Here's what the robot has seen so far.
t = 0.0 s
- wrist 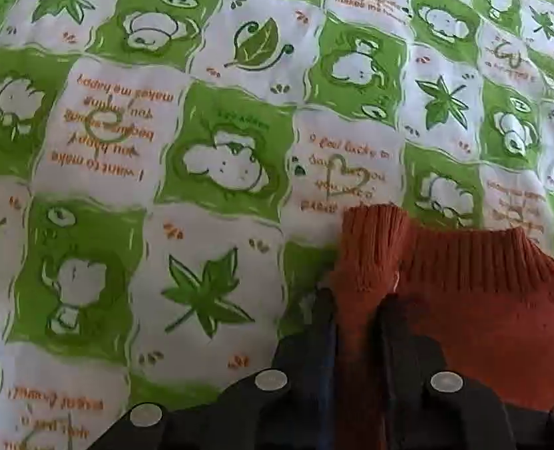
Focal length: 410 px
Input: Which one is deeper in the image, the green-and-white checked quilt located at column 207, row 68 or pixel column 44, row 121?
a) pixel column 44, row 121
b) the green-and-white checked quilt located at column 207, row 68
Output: b
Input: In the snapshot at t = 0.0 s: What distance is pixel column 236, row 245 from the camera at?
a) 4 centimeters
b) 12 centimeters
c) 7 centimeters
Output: b
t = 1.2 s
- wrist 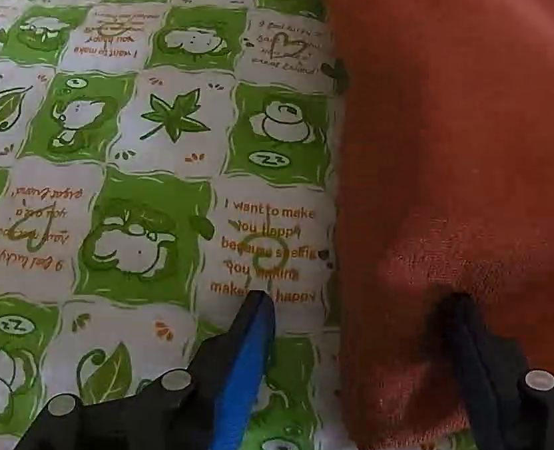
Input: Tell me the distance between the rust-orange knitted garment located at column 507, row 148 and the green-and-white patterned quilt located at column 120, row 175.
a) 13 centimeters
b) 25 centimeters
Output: a
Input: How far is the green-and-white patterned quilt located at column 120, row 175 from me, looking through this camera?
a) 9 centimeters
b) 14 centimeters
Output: b
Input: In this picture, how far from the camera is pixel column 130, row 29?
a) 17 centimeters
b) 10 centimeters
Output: a
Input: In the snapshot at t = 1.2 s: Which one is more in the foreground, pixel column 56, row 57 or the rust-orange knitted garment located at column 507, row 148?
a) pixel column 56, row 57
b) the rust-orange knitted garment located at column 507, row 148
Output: b
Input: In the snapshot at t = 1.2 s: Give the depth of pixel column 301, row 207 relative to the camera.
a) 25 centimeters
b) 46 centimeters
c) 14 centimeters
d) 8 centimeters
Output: c
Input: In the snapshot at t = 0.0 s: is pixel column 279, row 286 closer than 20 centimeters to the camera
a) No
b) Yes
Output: b
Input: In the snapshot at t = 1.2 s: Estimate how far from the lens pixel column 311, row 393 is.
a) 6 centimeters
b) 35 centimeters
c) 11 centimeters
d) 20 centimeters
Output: c
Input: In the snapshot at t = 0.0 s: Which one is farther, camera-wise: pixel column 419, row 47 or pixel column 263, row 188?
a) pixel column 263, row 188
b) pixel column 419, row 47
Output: b
